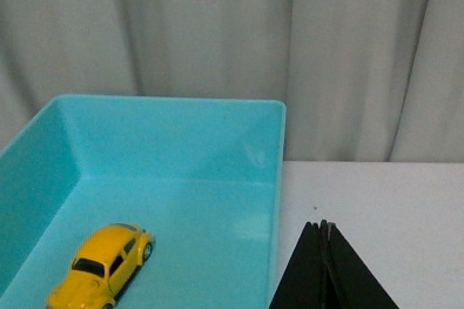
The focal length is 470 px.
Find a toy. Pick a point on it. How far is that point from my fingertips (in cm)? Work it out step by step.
Where the fingertips would meet: at (309, 225), depth ~ 10.2 cm
Toy: at (108, 260), depth ~ 37.8 cm
Ahead = object depth - fingertip depth = 37.8 - 10.2 = 27.6 cm
Right of the fingertips ~ -13.8 cm
Down from the fingertips ~ 8.7 cm
Distance = sqrt(ahead**2 + right**2 + down**2) = sqrt(27.6**2 + (-13.8)**2 + 8.7**2) = 32.1 cm
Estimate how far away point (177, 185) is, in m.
0.523
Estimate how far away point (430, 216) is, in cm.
49.0
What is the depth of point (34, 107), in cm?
53.8
